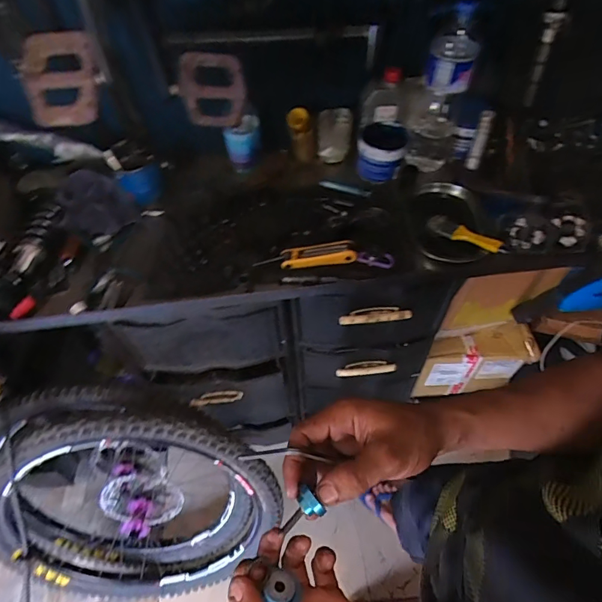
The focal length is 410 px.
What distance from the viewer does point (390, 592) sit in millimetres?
1134

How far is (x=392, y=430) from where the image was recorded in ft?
1.064

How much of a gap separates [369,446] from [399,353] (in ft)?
2.151

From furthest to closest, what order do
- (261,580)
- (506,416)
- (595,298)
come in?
1. (595,298)
2. (506,416)
3. (261,580)

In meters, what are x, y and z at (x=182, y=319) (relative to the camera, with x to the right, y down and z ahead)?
(-0.216, 0.034, 0.742)

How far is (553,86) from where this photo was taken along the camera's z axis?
2.702 feet

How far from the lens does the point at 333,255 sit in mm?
738

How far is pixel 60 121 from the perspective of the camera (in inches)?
20.93

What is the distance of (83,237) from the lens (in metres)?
0.799

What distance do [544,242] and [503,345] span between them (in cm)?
47.7

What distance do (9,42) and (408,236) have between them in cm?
80.0

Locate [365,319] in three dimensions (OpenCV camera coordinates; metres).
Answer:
(0.128, 0.037, 0.807)

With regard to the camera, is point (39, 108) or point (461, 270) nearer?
point (39, 108)

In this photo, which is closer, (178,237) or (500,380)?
(178,237)

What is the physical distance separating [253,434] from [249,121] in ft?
2.876

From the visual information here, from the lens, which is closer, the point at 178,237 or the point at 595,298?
the point at 178,237

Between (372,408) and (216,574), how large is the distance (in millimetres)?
1077

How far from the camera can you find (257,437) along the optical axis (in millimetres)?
1256

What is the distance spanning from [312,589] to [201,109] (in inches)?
25.16

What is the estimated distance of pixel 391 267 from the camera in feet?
2.410

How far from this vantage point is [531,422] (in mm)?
365

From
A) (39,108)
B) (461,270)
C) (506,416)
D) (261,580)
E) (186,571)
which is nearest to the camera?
(261,580)

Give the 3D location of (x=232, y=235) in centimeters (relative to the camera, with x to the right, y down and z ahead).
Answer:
(-13.8, -13.2, 82.5)
